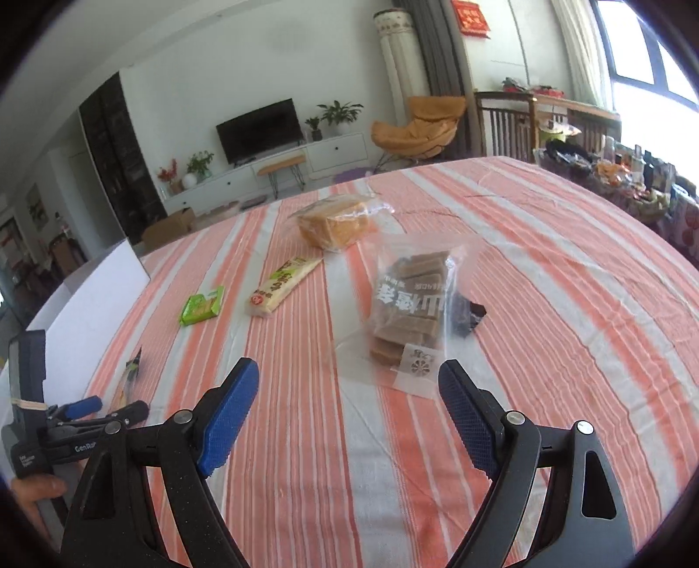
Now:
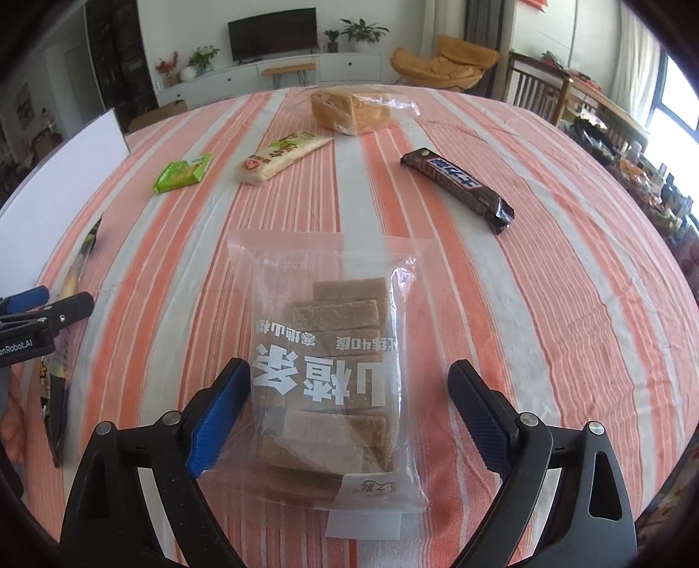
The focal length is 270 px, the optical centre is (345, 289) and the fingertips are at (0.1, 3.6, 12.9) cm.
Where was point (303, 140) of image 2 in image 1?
[296, 268]
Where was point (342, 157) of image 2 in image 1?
[331, 277]
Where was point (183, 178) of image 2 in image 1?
[203, 313]
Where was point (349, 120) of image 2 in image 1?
[329, 244]
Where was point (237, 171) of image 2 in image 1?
[246, 305]
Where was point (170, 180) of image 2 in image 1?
[192, 314]
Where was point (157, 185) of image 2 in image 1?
[182, 318]
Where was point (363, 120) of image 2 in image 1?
[344, 235]
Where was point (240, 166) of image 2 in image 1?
[248, 301]
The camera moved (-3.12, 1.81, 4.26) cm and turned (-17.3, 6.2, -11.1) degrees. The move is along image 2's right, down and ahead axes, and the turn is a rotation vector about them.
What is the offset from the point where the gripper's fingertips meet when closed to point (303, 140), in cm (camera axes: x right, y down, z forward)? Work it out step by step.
Same point in image 1: (296, 268)
Lens distortion: too large to triangulate
Depth by eye ≈ 22.5 cm
Right of the camera ≈ -4.0 cm
Down from the camera ≈ -14.0 cm
Offset = (right, down, depth) − fingertips = (-4.0, -14.0, 22.5) − (0.1, 3.6, 12.9) = (-4.1, -17.6, 9.6) cm
Between the fingers? no
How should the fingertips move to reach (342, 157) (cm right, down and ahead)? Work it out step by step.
Same point in image 1: (331, 277)
Lens distortion: small
Corrected for the turn = (331, 277) rotated by (17.3, -6.2, 11.1) degrees = (311, 186)
Parallax in x = 311 − 342 = -31 px
Pixels from centre = 311 − 345 = -34 px
Depth = (focal length × move right − pixels from centre × move ahead) / parallax = (270 × (-3.12) − (-34) × 4.26) / (-31) = (-842.4 − (-144.84)) / (-31) = -697.56 / (-31) = 22.5 cm
Right of the camera ≈ -0.3 cm
Down from the camera ≈ -12.0 cm
Offset = (right, down, depth) − fingertips = (-0.3, -12.0, 22.5) − (0.1, 3.6, 12.9) = (-0.4, -15.6, 9.6) cm
Between the fingers? no
